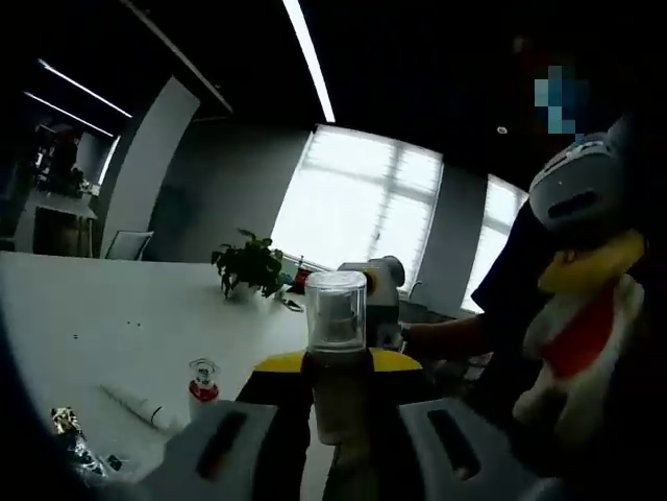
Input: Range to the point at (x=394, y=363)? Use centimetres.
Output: About 8.8cm.
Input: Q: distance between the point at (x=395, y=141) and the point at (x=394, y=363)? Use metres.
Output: About 2.914m.
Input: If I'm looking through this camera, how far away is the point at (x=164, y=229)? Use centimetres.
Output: About 271.3cm.
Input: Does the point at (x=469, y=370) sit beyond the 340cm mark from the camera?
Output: No.
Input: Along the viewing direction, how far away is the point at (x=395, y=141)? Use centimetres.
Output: About 252.2cm.
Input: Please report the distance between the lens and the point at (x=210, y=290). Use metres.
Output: About 0.961m.
